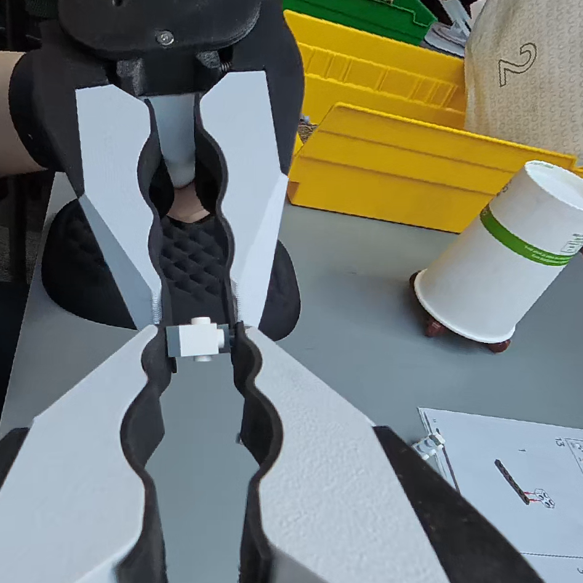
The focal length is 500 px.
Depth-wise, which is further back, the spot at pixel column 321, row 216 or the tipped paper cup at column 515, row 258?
the spot at pixel column 321, row 216
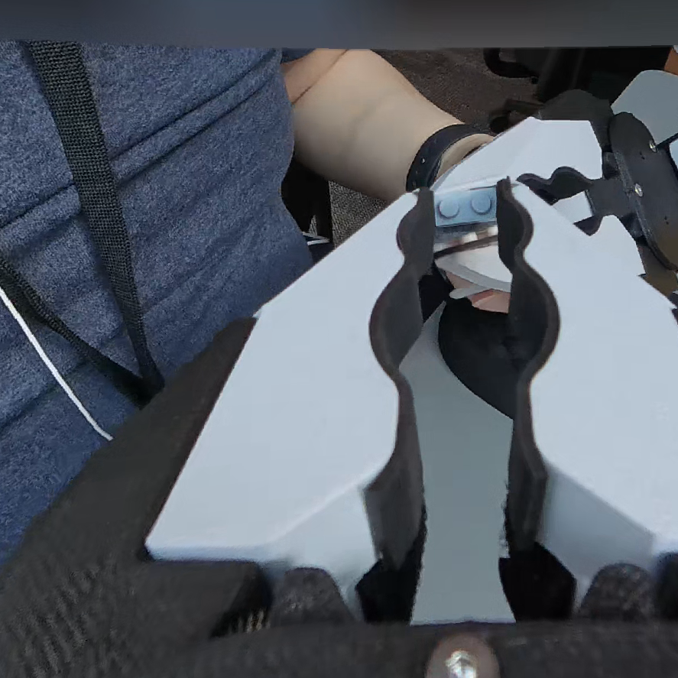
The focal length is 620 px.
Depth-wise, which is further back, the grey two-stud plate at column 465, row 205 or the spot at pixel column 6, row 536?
the spot at pixel column 6, row 536
